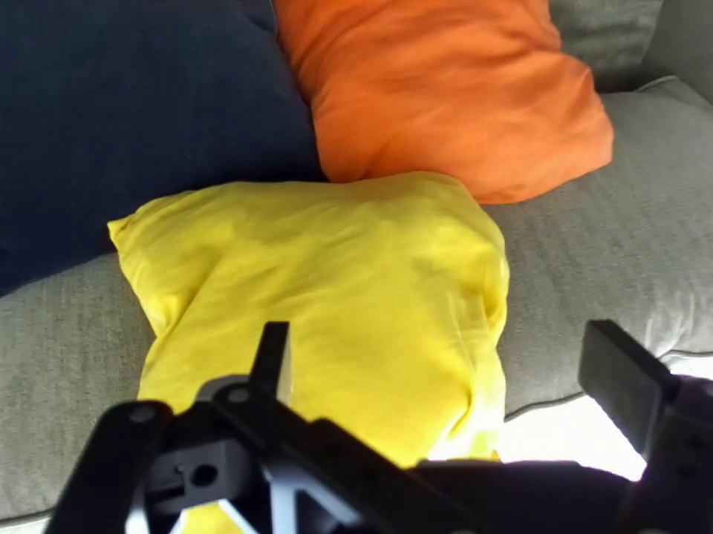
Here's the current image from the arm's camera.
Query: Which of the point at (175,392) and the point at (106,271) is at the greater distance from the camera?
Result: point at (106,271)
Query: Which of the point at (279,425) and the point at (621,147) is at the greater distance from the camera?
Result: point at (621,147)
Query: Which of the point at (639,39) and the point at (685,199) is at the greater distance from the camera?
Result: point at (639,39)
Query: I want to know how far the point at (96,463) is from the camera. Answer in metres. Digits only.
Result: 0.091
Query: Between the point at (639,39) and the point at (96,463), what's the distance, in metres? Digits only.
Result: 1.129
